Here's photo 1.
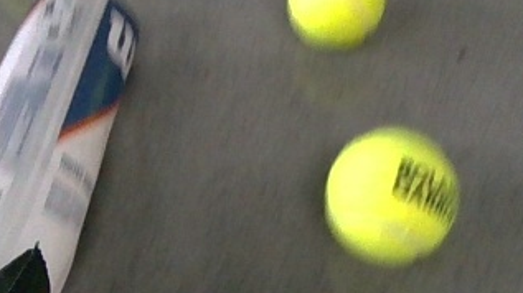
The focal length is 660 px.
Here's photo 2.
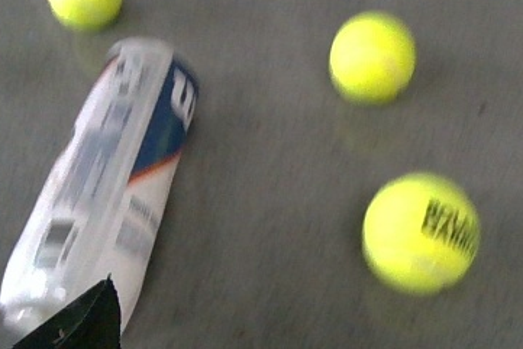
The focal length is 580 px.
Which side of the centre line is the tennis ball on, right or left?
Right.

